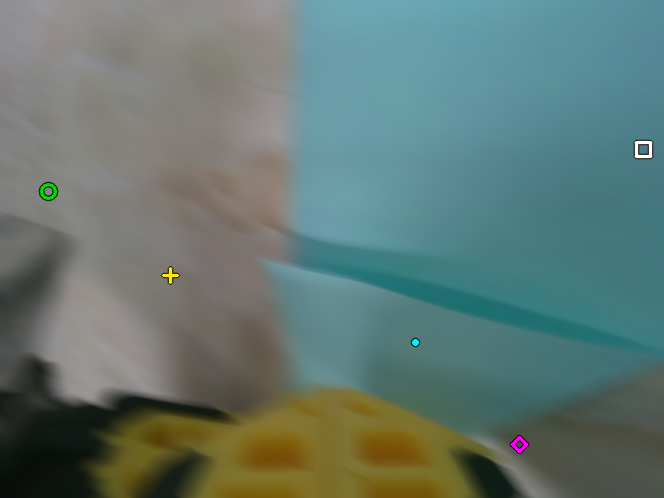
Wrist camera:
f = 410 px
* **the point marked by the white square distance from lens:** 7.0 cm
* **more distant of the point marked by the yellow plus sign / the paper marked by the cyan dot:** the point marked by the yellow plus sign
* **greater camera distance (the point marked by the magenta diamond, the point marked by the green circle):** the point marked by the green circle
